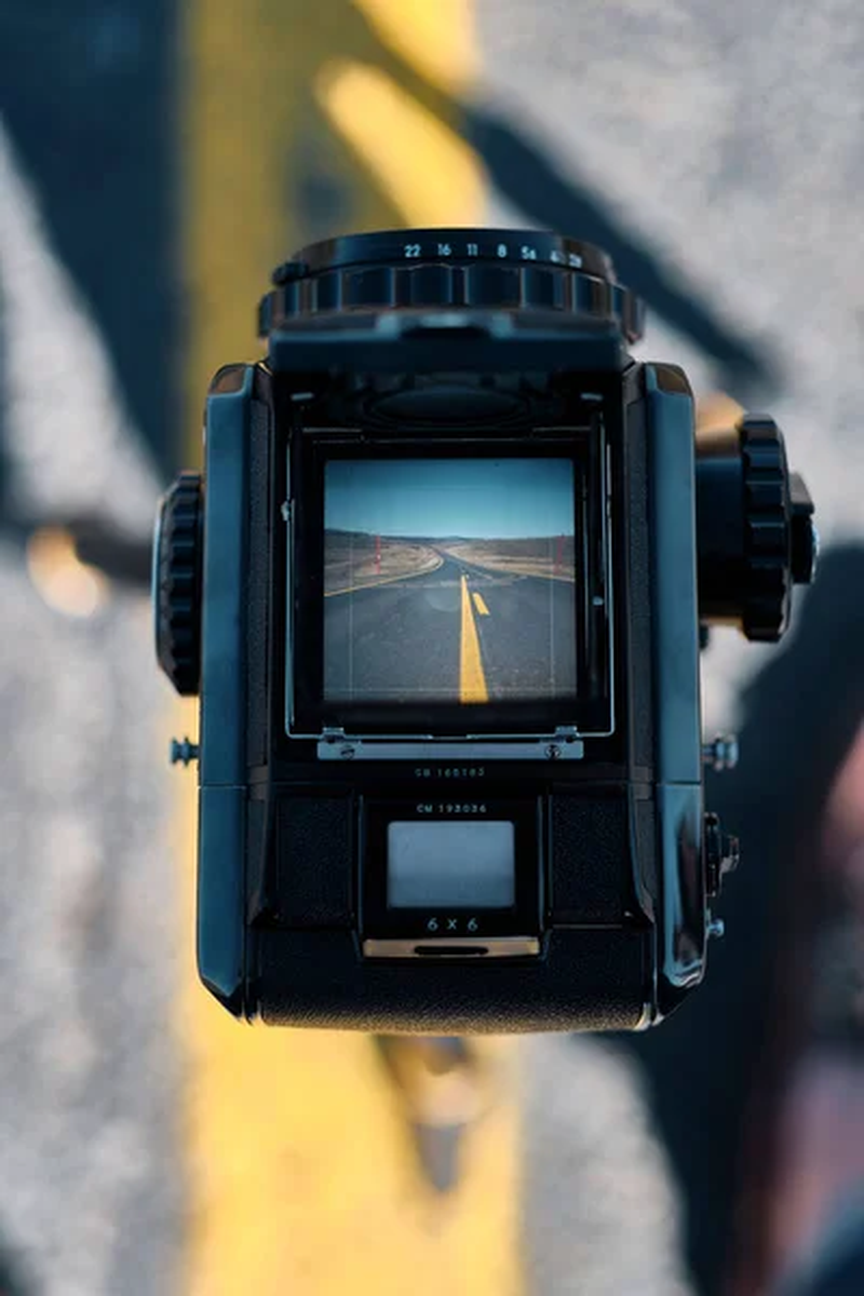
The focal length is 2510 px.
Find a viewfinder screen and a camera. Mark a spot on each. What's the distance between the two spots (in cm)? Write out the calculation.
Viewfinder screen: at (450, 582), depth ≈ 54.1 cm
Camera: at (459, 644), depth ≈ 54.1 cm
Offset across the image ≈ 1.4 cm
Depth offset = 54.1 - 54.1 = 0.0 cm
Total distance = √(offset across the image² + depth offset²) = √(1.4² + 0.0²) = 1.4 cm
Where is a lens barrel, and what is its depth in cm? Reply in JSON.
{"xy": [450, 277], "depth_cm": 53.6}
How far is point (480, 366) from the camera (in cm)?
52.0
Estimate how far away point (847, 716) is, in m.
0.713
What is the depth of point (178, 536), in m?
0.563
